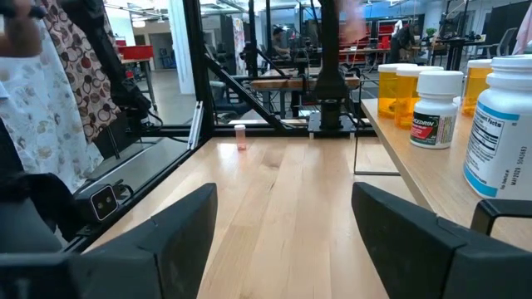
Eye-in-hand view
the white bottle at (438, 82) lateral offset = 14 centimetres right
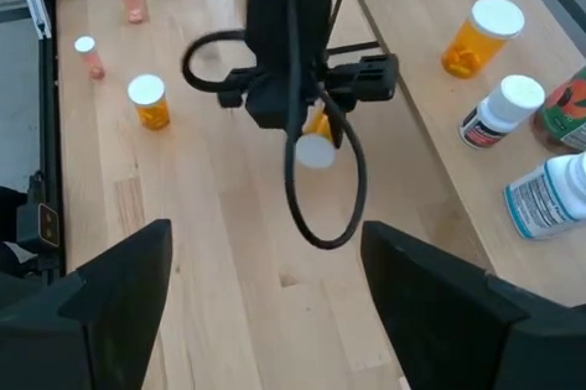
the white bottle at (571, 193) lateral offset = 23 centimetres right
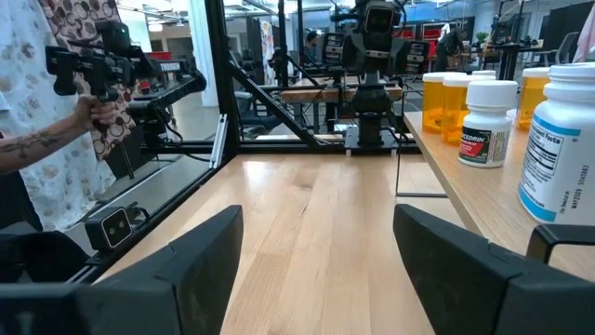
the white bottle at (490, 93) lateral offset = 14 centimetres right
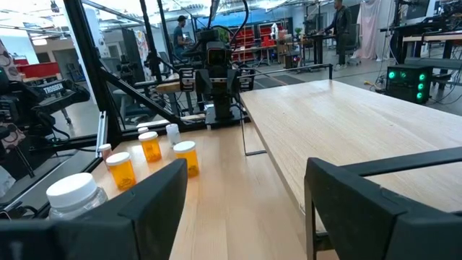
the white cap at (74, 188) lateral offset = 19 centimetres left
